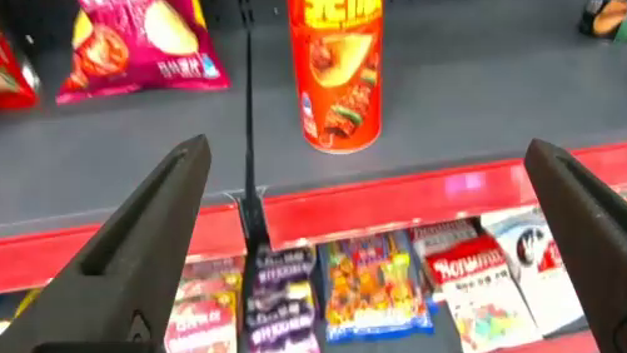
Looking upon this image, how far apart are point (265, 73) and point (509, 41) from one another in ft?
0.840

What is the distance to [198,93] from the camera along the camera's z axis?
406 millimetres

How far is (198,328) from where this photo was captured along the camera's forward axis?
0.629 m

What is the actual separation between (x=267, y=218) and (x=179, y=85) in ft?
0.663

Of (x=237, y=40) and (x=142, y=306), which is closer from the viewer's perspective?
(x=142, y=306)

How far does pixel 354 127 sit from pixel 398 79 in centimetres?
10.9

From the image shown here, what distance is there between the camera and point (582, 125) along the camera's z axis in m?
0.294

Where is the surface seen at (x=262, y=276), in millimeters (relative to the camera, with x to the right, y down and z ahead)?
(-85, 169, 703)

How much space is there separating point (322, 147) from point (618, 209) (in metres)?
0.235

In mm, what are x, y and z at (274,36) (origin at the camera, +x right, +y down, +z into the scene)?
(-44, -164, 478)

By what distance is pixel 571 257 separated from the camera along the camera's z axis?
3.77 inches

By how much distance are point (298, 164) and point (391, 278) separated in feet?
1.369

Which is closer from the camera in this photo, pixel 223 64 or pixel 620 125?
pixel 620 125

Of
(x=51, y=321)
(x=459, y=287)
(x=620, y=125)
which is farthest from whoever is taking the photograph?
(x=459, y=287)

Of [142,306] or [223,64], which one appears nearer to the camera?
[142,306]

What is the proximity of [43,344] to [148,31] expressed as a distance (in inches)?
14.37

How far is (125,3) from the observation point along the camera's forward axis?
1.217 ft

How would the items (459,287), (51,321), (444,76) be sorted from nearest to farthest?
(51,321), (444,76), (459,287)

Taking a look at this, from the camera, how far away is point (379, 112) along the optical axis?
30.7cm

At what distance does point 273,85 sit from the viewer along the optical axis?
0.396 meters

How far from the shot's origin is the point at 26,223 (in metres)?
0.293

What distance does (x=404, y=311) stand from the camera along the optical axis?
0.616 metres

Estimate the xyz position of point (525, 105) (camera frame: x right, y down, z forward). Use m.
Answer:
(0.175, -0.058, 0.323)
